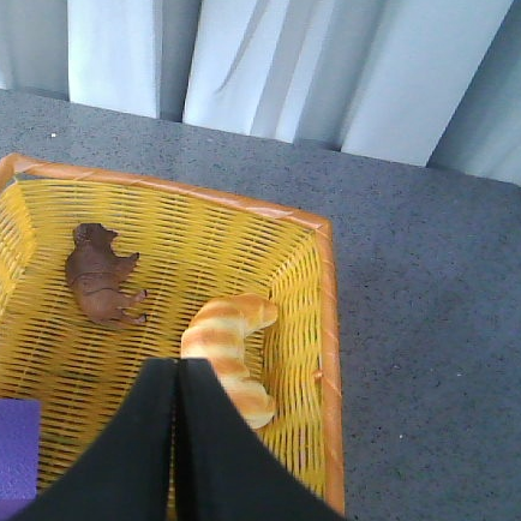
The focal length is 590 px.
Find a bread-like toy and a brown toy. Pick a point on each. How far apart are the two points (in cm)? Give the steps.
Bread-like toy: at (217, 330), depth ~ 44.1 cm
Brown toy: at (95, 270), depth ~ 47.3 cm
Gap in the image plane ~ 10.5 cm
Depth gap = 47.3 - 44.1 = 3.2 cm
Total distance = sqrt(gap in the image plane**2 + depth gap**2) = sqrt(10.5**2 + 3.2**2) = 11.0 cm
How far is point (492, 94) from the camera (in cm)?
59.8
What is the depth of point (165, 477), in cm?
7.5
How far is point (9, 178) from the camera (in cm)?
48.7
